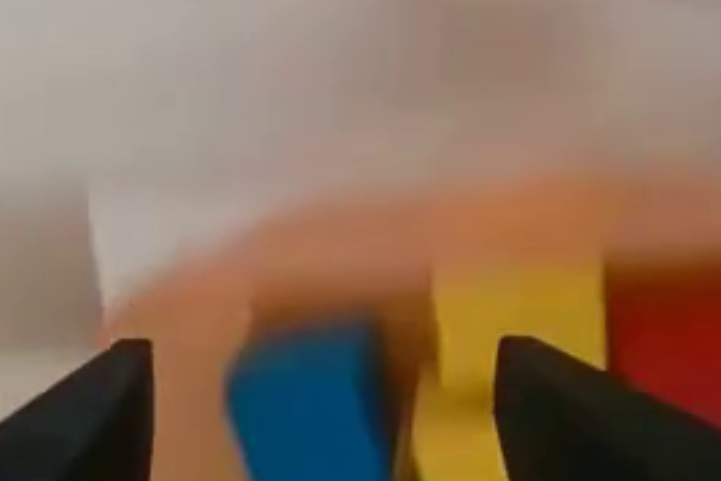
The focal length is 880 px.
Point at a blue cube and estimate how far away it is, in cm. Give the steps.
Position in the image: (308, 415)
Endpoints: (235, 432), (392, 407)
Size in pixels = √((392 − 235)² + (432 − 407)²) = 159 px
Real size ≈ 3.3 cm
Depth = focal length × real size / size in pixels = 880 × 3.3 / 159 = 18.3 cm
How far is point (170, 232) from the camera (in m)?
0.21
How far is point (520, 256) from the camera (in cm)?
19.1
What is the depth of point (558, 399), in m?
0.09
